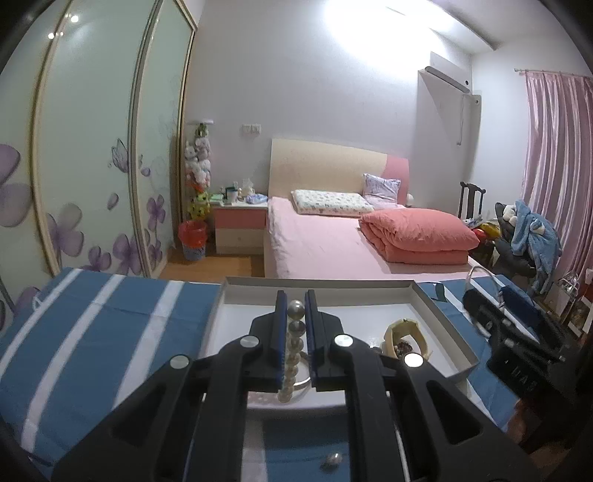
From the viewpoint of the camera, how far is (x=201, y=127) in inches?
65.60

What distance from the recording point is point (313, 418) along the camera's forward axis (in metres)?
0.170

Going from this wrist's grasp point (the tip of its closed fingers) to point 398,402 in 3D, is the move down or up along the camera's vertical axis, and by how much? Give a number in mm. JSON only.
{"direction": "down", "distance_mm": 20}

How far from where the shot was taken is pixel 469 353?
0.205 m

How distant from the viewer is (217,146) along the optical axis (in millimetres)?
1895

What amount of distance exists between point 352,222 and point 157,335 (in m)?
1.631

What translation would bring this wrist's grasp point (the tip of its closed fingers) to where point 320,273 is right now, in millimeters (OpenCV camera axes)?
(111, 110, 894)

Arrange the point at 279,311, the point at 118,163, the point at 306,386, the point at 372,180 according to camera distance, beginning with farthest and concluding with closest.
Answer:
the point at 372,180, the point at 118,163, the point at 306,386, the point at 279,311

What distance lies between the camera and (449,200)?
247.4 centimetres

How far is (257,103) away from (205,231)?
1.256m

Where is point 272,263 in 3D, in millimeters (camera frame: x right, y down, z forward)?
(-132, 120, 1282)

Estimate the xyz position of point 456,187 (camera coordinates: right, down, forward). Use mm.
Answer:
(2134, -727, 2421)

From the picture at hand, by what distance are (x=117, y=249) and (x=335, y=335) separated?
1.383 metres

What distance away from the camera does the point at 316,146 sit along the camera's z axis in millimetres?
1993

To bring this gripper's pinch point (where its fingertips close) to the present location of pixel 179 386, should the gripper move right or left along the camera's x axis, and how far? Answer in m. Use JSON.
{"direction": "left", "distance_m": 0.036}

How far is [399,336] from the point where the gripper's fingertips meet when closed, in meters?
0.216

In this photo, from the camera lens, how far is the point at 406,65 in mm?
1761

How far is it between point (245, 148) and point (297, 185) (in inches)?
23.49

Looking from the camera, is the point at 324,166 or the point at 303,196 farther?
the point at 324,166

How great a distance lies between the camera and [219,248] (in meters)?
1.926

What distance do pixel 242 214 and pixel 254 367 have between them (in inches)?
72.37

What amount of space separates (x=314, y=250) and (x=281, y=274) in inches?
10.96

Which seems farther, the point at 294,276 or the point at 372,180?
the point at 372,180

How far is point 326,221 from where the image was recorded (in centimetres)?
166.3

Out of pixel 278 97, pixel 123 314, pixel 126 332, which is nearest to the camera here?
pixel 126 332

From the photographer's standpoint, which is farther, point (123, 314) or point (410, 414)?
point (123, 314)

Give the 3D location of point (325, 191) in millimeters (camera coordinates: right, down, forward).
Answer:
(273, -469, 2084)
